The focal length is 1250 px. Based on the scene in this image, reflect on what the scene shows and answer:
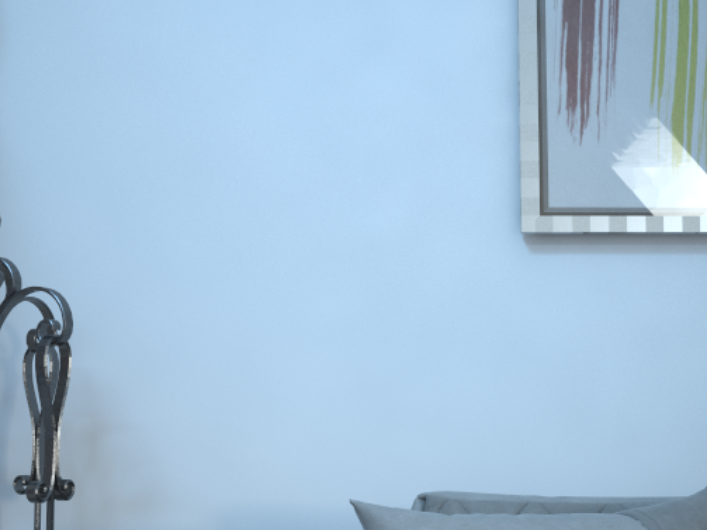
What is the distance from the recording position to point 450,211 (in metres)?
2.43

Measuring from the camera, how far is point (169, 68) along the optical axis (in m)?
2.48

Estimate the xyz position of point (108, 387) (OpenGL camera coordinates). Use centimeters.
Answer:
(-46, -23, -241)

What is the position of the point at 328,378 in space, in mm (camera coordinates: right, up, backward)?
(-47, -218, -2398)

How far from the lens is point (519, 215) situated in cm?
243

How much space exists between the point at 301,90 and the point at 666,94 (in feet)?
2.35

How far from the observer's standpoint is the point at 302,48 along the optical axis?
2.48m

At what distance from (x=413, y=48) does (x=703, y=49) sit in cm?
57

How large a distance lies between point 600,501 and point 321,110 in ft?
3.35

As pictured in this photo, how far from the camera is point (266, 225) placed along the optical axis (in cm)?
244

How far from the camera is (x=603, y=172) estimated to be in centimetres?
240

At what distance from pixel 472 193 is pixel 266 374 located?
1.74 feet

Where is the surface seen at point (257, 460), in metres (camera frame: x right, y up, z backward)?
(-0.18, -0.37, -2.38)

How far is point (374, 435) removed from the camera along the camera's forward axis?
238 centimetres

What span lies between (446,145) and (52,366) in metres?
0.84

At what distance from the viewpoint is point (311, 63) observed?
8.12 ft

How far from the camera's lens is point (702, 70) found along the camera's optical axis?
2.42m

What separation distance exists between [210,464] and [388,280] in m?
0.49
